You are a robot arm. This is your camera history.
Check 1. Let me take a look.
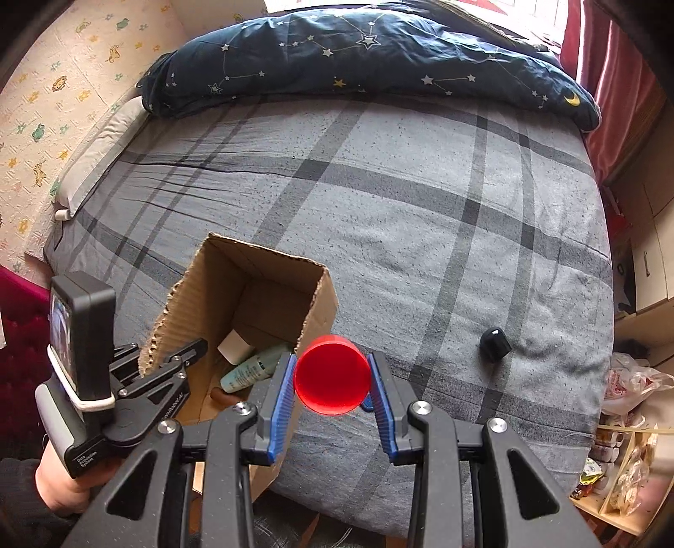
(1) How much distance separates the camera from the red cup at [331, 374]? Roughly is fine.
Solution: approx. 5 inches
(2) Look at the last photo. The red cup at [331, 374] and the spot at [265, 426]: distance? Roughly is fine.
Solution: approx. 2 inches
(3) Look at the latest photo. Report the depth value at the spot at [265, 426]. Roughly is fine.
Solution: approx. 3 inches
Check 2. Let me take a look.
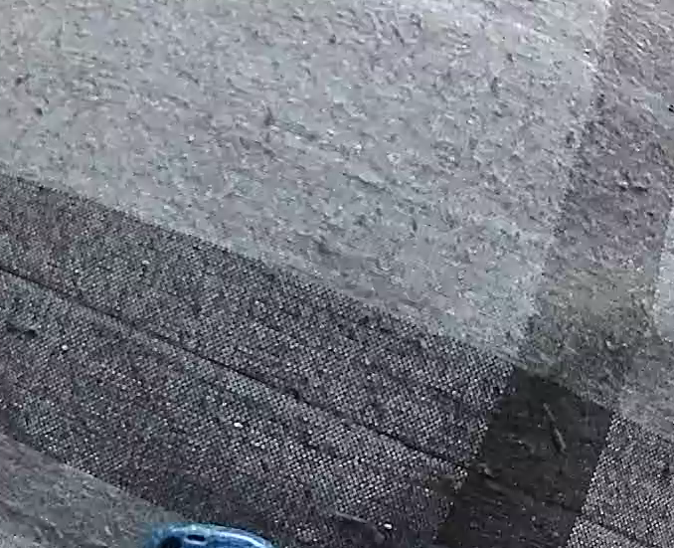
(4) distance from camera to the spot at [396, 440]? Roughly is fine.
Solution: approx. 5 inches
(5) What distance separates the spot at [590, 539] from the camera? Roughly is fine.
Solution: approx. 5 inches
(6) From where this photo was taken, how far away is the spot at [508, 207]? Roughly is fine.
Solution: approx. 5 inches
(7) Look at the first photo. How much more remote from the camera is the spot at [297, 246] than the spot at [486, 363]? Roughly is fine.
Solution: approx. 4 inches
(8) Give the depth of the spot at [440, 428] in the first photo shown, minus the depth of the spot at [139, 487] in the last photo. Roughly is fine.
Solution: -2 inches
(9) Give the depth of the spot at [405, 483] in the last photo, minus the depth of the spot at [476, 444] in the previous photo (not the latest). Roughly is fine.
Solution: 2 inches
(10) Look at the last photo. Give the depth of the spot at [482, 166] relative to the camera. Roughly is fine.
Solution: approx. 5 inches
